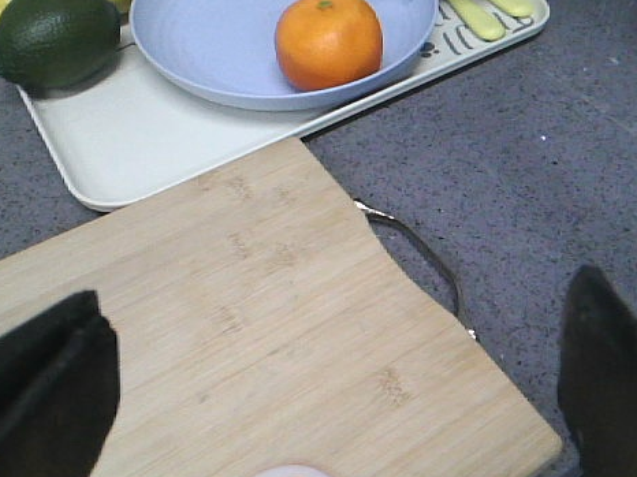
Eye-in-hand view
Operator: Please report the distance between the lens and pixel <0, 328>.
1) 60.3 centimetres
2) 34.6 centimetres
Robot: 2)
Operator: Compute the depth of pixel <364, 208> in camera coordinates.
1) 39.5 centimetres
2) 55.8 centimetres
3) 78.8 centimetres
Robot: 1)
Operator: Find out if pixel <546, 204> is farther than 32 centimetres from the camera
1) No
2) Yes
Robot: 2)
Operator: How far into the scene is pixel <367, 362>, counting from the camera?
1) 32.4 centimetres
2) 19.0 centimetres
3) 11.2 centimetres
Robot: 1)
Operator: What's the distance between pixel <364, 208> and pixel <367, 362>?
1) 10.5 centimetres
2) 5.9 centimetres
Robot: 1)
Operator: Depth estimate for pixel <476, 372>, please.
1) 16.4 centimetres
2) 8.4 centimetres
3) 31.7 centimetres
Robot: 3)
